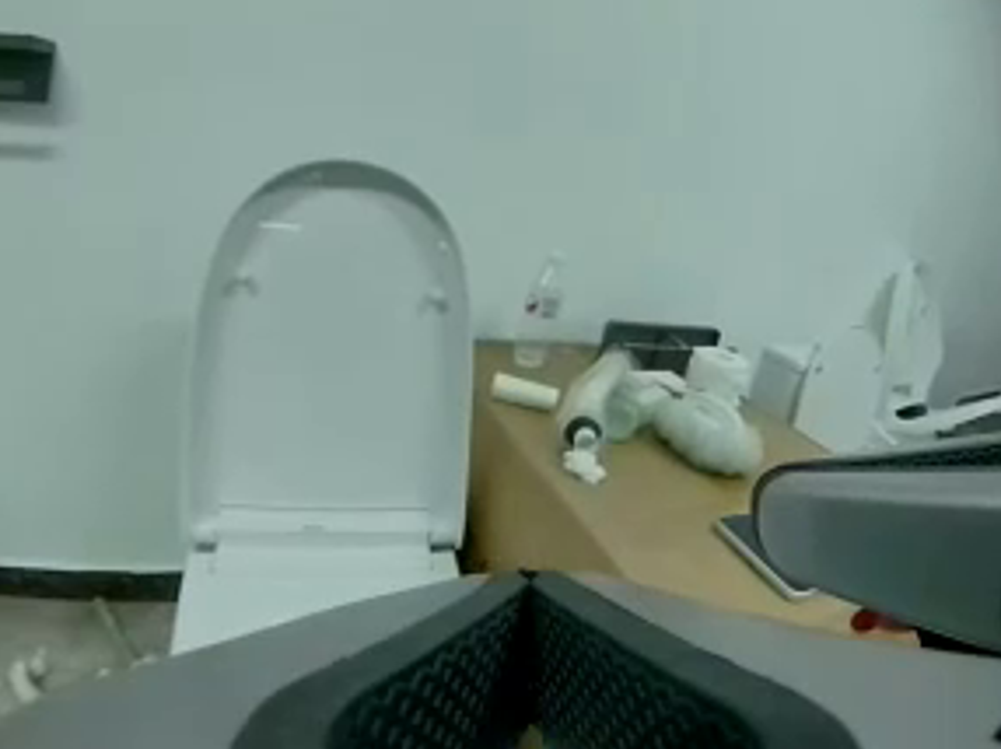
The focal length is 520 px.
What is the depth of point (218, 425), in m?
0.630
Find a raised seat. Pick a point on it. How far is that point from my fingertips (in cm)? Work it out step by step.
Where the fingertips would meet: pixel (563, 552), depth ≈ 11.0 cm
Raised seat: pixel (330, 351), depth ≈ 67.7 cm
Forward = object depth − fingertip depth = 67.7 − 11.0 = 56.7 cm
Right of the fingertips ≈ -27.0 cm
Down from the fingertips ≈ 0.2 cm
Straight-line distance = √(forward² + right² + down²) = √(56.7² + (-27.0)² + 0.2²) = 62.8 cm
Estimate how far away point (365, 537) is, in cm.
68.3
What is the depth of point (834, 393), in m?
1.144
